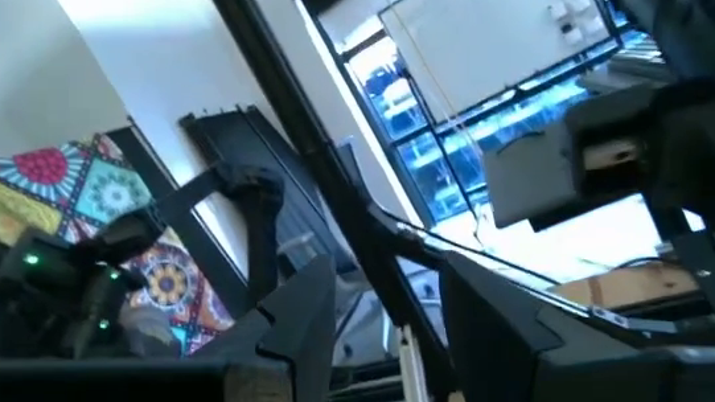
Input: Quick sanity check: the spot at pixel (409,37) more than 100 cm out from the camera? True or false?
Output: True
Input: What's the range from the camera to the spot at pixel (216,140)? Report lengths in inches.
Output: 122.5 in
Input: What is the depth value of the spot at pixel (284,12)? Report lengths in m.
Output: 3.494 m
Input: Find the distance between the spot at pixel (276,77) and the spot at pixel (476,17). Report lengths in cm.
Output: 277.0 cm
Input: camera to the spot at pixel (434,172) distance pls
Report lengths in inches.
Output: 138.6 in
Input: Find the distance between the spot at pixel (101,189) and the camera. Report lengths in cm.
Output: 194.9 cm
